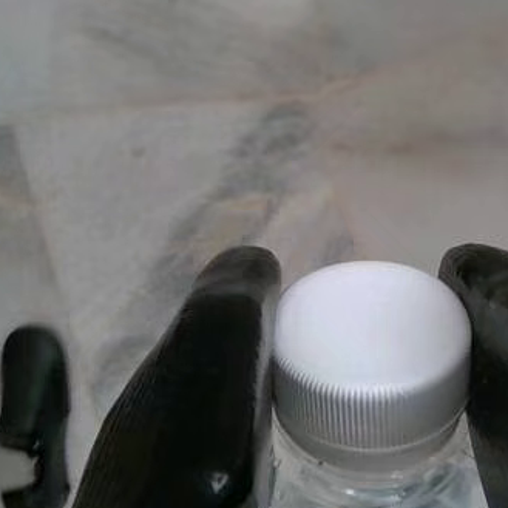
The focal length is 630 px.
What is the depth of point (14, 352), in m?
0.600
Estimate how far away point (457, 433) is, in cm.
8.9
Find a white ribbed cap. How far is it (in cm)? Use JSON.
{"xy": [374, 355], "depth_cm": 7.8}
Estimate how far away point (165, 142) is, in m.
0.721
